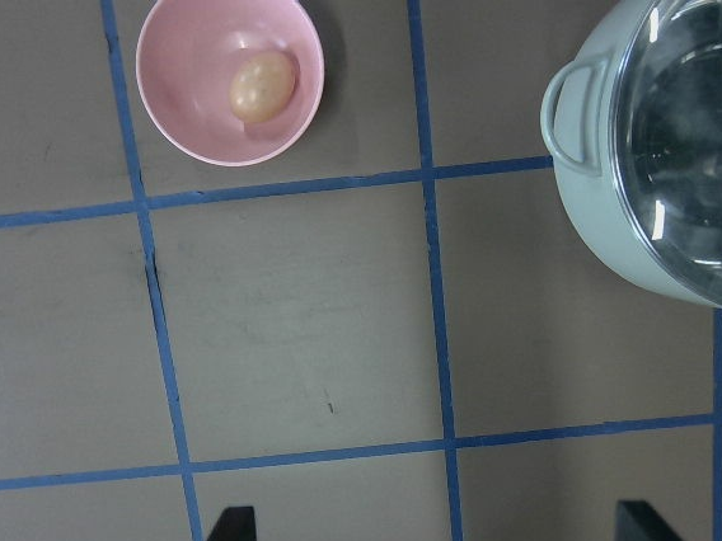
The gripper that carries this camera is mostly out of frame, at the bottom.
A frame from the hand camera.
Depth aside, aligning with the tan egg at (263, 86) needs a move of one hundred two millimetres to the left and one hundred ninety millimetres up.
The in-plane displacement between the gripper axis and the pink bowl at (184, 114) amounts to one hundred sixty-five millimetres to the left and one hundred seventy-three millimetres up.
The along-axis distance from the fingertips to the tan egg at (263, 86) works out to two hundred ninety-four millimetres.
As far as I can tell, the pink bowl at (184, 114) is four hundred forty-eight millimetres from the camera.
